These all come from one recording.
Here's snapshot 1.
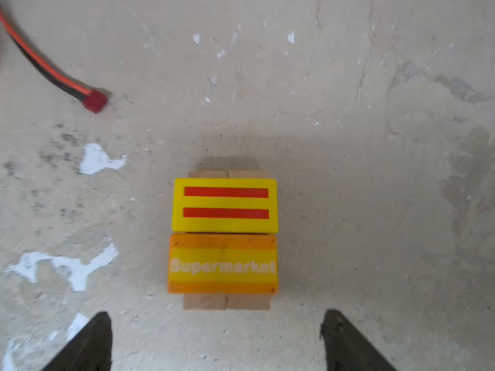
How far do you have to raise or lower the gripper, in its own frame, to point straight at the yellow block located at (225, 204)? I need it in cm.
up: 0.3 centimeters
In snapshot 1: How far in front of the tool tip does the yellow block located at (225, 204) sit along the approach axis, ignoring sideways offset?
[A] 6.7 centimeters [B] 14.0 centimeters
A
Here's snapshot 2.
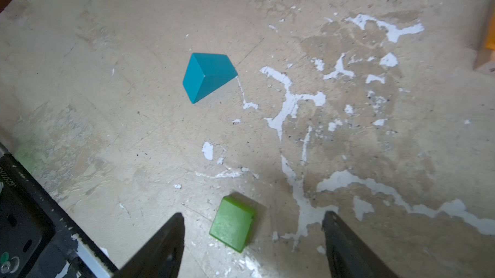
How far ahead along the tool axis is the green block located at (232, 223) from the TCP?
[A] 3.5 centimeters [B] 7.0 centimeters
A
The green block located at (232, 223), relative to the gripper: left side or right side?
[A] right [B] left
B
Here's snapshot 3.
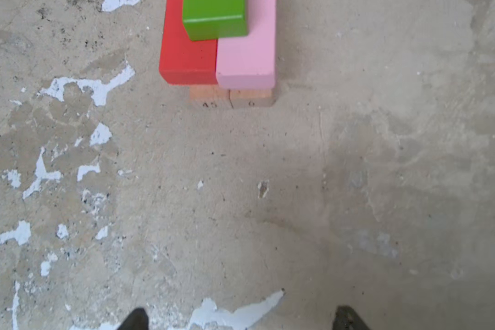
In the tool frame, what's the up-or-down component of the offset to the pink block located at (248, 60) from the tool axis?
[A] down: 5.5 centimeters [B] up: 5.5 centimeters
B
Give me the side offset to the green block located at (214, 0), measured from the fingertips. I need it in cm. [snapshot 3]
left: 1.0 centimeters
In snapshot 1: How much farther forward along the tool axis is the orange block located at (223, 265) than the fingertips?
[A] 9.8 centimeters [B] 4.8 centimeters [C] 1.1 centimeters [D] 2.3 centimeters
B
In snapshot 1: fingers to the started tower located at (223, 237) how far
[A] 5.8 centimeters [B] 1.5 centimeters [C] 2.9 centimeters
A
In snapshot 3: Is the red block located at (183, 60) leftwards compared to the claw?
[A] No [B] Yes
B
